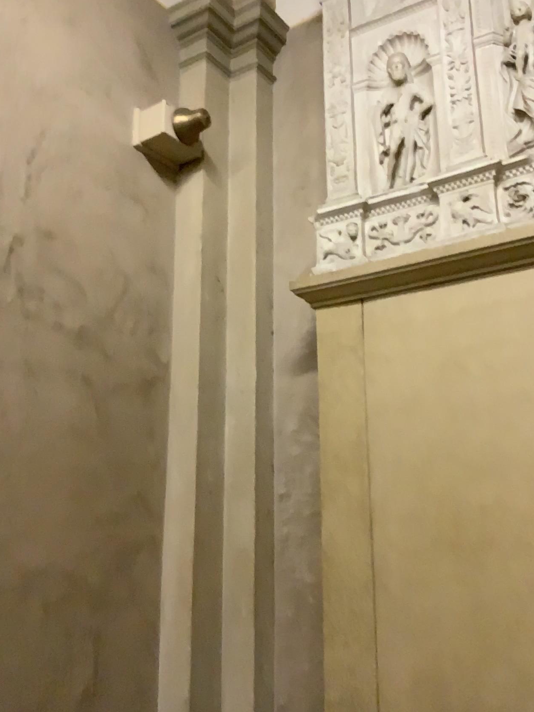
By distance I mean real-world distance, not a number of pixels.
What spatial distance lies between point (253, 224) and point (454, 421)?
1466 millimetres

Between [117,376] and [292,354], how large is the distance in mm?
834

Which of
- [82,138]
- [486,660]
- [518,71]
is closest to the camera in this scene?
[486,660]

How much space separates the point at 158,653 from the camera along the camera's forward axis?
2.87 meters

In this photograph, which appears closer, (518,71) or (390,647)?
(390,647)

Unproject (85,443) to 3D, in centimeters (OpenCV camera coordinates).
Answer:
(-72, 35, 273)

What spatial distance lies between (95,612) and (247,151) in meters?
2.26

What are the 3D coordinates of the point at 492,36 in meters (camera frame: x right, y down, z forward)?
(0.93, -1.32, 2.78)

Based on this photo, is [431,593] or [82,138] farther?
[82,138]

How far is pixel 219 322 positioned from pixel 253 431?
53cm

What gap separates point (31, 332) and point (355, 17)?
2.11 meters

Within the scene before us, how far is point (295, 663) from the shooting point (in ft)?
9.68

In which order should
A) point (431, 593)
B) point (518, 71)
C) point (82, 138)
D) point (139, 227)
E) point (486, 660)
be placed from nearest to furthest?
point (486, 660) < point (431, 593) < point (518, 71) < point (82, 138) < point (139, 227)

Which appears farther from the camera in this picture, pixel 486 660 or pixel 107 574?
pixel 107 574

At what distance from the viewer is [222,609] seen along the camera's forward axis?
115 inches

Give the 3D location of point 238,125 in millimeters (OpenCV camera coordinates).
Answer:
(-149, -1188, 3500)

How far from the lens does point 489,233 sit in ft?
8.24

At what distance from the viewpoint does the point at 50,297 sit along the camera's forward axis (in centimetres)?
269

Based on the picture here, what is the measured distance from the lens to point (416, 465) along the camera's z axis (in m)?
2.56

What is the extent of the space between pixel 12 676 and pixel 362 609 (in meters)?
1.23

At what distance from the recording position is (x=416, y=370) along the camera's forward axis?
8.61 ft

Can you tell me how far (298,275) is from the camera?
3.08 metres

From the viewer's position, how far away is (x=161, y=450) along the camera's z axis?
305cm
